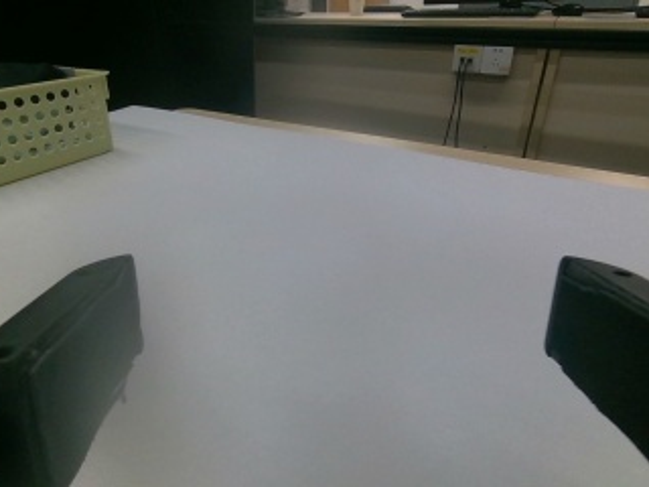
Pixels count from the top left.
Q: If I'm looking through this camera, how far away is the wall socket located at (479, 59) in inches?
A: From where the picture was taken, the wall socket located at (479, 59) is about 54 inches away.
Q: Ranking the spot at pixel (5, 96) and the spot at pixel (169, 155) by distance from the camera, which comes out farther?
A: Of the spot at pixel (5, 96) and the spot at pixel (169, 155), the one farther from the camera is the spot at pixel (169, 155).
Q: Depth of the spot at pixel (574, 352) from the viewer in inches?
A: Seen from the camera, the spot at pixel (574, 352) lies at a depth of 3 inches.
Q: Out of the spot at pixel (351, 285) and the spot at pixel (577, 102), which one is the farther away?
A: Of the spot at pixel (351, 285) and the spot at pixel (577, 102), the more distant from the viewpoint is the spot at pixel (577, 102).
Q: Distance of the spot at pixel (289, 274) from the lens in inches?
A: The depth of the spot at pixel (289, 274) is 10 inches.
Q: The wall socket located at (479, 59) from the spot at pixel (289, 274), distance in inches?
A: A straight line from the wall socket located at (479, 59) to the spot at pixel (289, 274) would be 52 inches long.
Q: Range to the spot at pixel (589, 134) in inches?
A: Looking through the camera, the spot at pixel (589, 134) is about 53 inches away.
